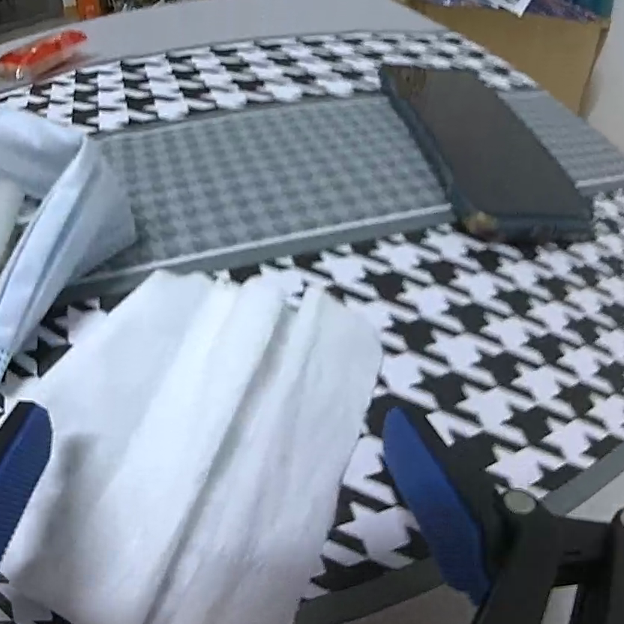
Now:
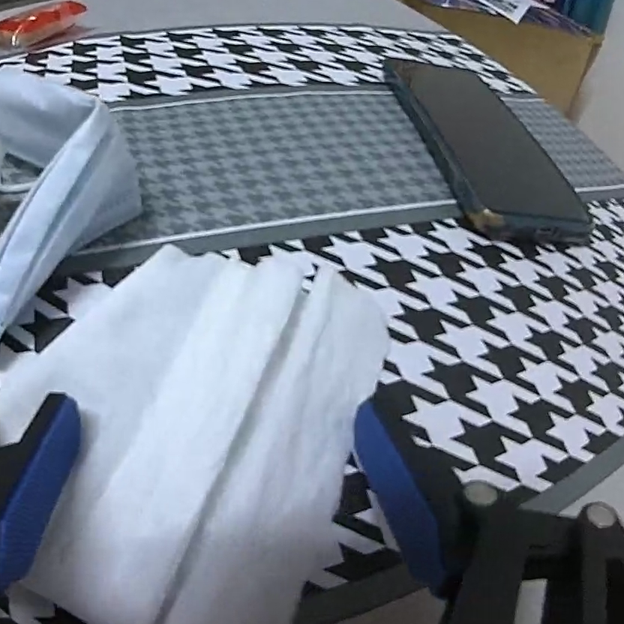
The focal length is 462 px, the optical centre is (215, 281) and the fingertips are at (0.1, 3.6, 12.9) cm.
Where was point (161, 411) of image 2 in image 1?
[148, 431]
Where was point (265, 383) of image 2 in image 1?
[248, 403]
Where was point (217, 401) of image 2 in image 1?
[201, 421]
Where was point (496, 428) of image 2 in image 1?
[488, 438]
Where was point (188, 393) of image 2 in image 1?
[176, 414]
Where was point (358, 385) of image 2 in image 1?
[352, 401]
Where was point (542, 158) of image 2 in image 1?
[542, 154]
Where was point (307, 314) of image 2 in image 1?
[296, 332]
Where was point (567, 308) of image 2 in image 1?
[568, 309]
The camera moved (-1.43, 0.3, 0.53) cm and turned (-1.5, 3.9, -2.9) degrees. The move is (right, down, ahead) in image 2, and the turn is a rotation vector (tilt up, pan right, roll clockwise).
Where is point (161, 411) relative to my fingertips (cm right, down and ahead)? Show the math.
Match in image 1: (148, 431)
Lens distortion: small
With the camera's turn undone = (148, 431) rotated by (1.5, -3.9, 2.9) degrees = (109, 415)
Shift in x = 109 - 161 = -52 px
Pixels from centre = 109 - 215 = -106 px
Depth = (focal length * move right - pixels from centre * move ahead) / shift = (462 * (-1.43) - (-106) * 0.53) / (-52) = (-660.66 - (-56.18)) / (-52) = -604.48 / (-52) = 11.6 cm
Right of the camera = (x - centre x) * depth / focal length = (161 - 215) * 11.6 / 462 = -1.4 cm
Down from the camera = (y - centre y) * depth / focal length = (411 - 281) * 11.6 / 462 = 3.3 cm
Offset = (right, down, depth) - fingertips = (-1.4, 3.3, 11.6) - (0.1, 3.6, 12.9) = (-1.5, -0.3, -1.3) cm
Would the fingertips close on that exact spot? yes
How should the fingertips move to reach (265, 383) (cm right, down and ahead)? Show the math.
Match in image 1: (248, 403)
Lens distortion: small
With the camera's turn undone = (248, 403) rotated by (1.5, -3.9, 2.9) degrees = (211, 391)
Shift in x = 211 - 265 = -54 px
Pixels from centre = 211 - 215 = -4 px
Depth = (focal length * move right - pixels from centre * move ahead) / shift = (462 * (-1.43) - (-4) * 0.53) / (-54) = (-660.66 - (-2.12)) / (-54) = -658.54 / (-54) = 12.2 cm
Right of the camera = (x - centre x) * depth / focal length = (265 - 215) * 12.2 / 462 = 1.3 cm
Down from the camera = (y - centre y) * depth / focal length = (383 - 281) * 12.2 / 462 = 2.7 cm
Offset = (right, down, depth) - fingertips = (1.3, 2.7, 12.2) - (0.1, 3.6, 12.9) = (1.2, -0.9, -0.7) cm
Would the fingertips close on that exact spot? maybe
